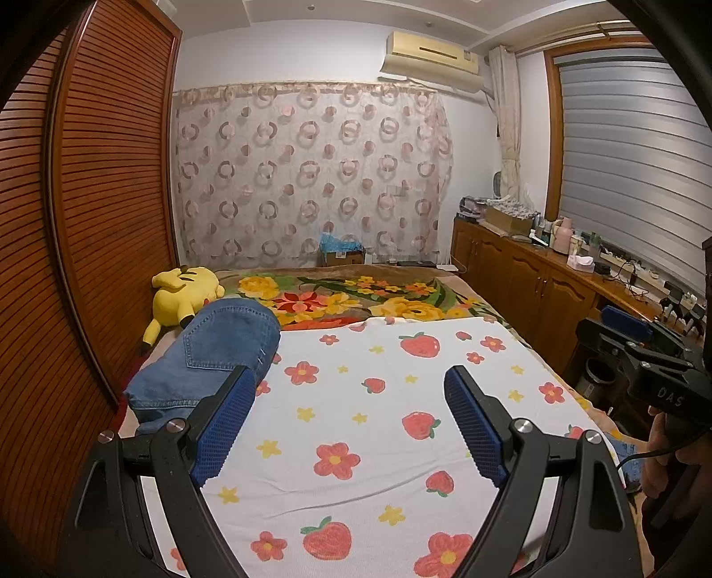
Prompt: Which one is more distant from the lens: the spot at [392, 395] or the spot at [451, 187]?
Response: the spot at [451, 187]

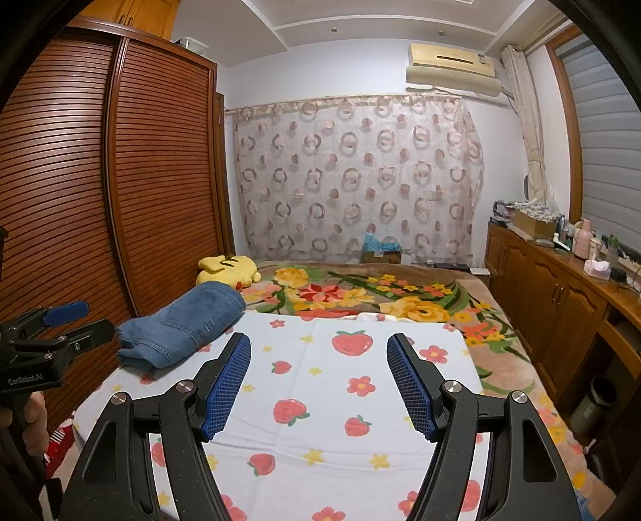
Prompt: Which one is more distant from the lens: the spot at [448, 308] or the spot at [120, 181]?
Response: the spot at [448, 308]

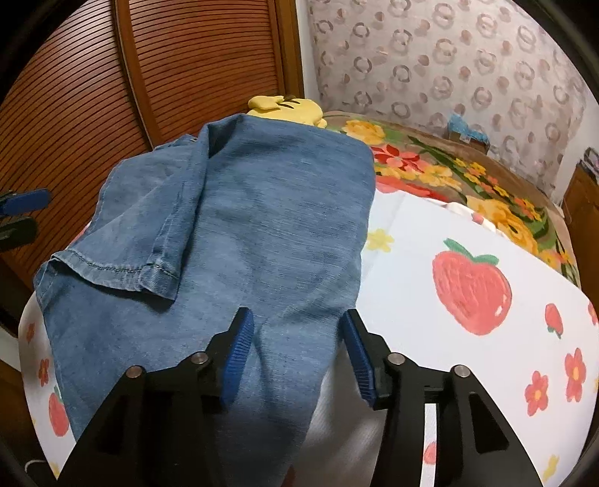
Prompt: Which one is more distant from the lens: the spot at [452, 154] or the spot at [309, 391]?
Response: the spot at [452, 154]

